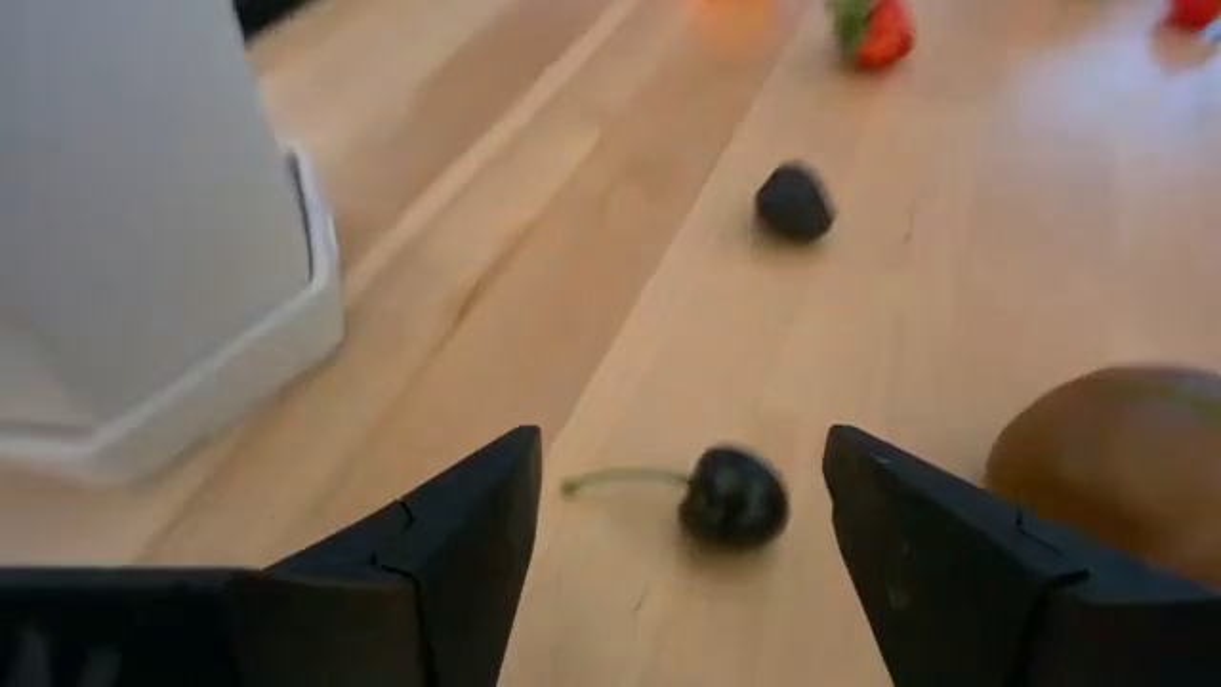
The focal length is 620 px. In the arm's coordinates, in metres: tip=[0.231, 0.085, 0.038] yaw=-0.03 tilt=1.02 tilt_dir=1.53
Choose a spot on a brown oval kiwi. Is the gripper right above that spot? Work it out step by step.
Brown oval kiwi: pixel (1118, 464)
Spot straight below the gripper: (654, 560)
Error right in the picture ≈ 0.089 m
Error up in the picture ≈ 0.005 m
Picture right, in the arm's axes = (cos(yaw), sin(yaw)) = (cos(-0.03), sin(-0.03)) = (1.000, -0.030)
Picture up, in the arm's axes = (-sin(yaw), cos(yaw)) = (0.030, 1.000)
Move = error right × picture right + error up × picture up = 0.089 × (1.000, -0.030) + 0.005 × (0.030, 1.000) = (0.089, 0.002) m
Target = tip + move = (0.231, 0.085) + (0.089, 0.002) = (0.320, 0.087) m
Distance to move = √(0.089² + 0.002²) = 0.089 m
Lined up (within 0.02 m)? 0.089 ≥ 0.02, so no
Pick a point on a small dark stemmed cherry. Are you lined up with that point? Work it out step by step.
Small dark stemmed cherry: pixel (731, 499)
Spot straight below the gripper: (654, 560)
Error right in the picture ≈ 0.018 m
Error up in the picture ≈ 0.010 m
Picture right, in the arm's axes = (cos(yaw), sin(yaw)) = (cos(-0.03), sin(-0.03)) = (1.000, -0.030)
Picture up, in the arm's axes = (-sin(yaw), cos(yaw)) = (0.030, 1.000)
Move = error right × picture right + error up × picture up = 0.018 × (1.000, -0.030) + 0.010 × (0.030, 1.000) = (0.018, 0.009) m
Target = tip + move = (0.231, 0.085) + (0.018, 0.009) = (0.249, 0.094) m
Distance to move = √(0.018² + 0.009²) = 0.02012 m
Lined up (within 0.02 m)? 0.02012 ≥ 0.02, so no
